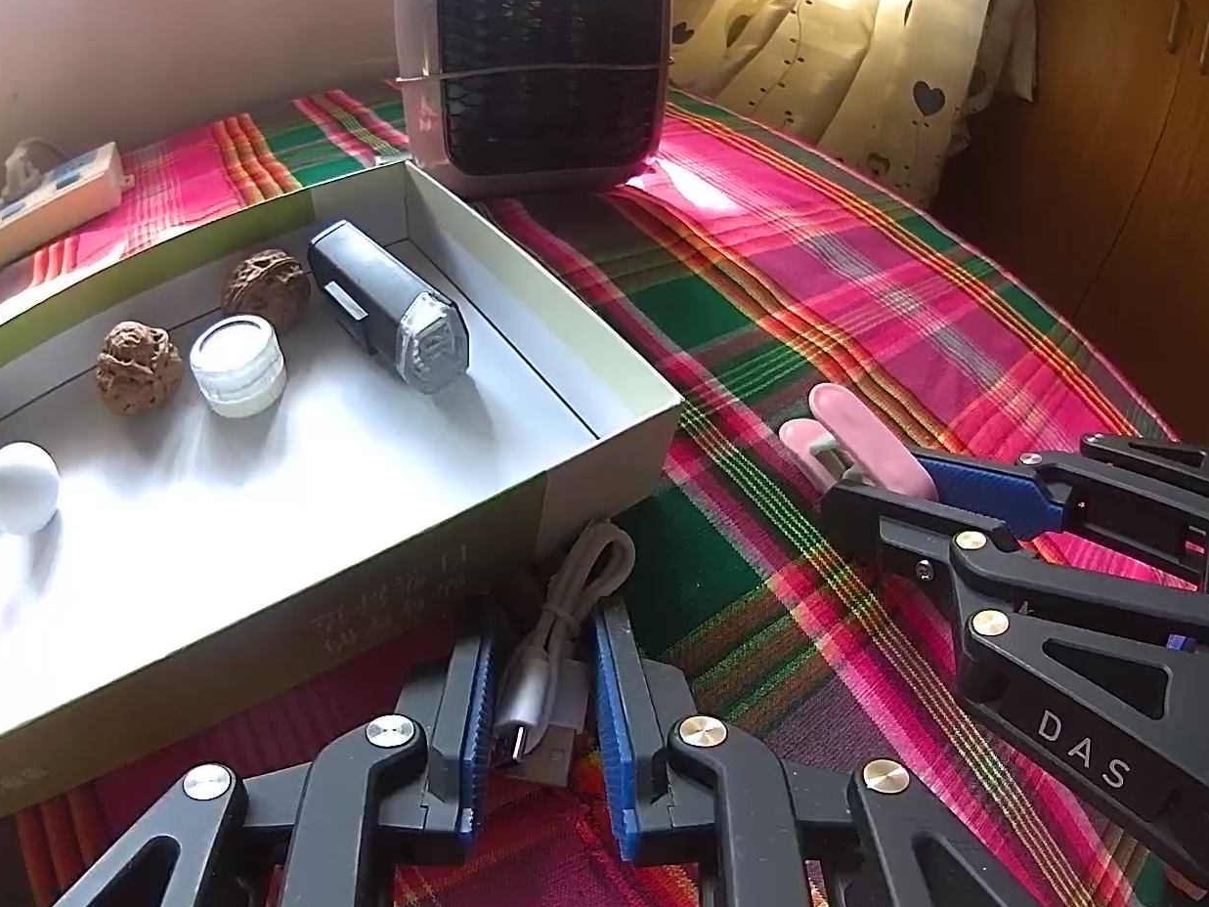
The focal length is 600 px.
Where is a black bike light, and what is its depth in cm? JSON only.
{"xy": [397, 317], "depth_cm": 15.3}
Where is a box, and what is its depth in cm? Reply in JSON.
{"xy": [212, 559], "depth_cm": 13.2}
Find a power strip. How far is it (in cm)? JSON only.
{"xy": [88, 184], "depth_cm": 24.3}
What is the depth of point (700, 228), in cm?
24.6
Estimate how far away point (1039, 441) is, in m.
0.18
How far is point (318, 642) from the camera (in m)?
0.10
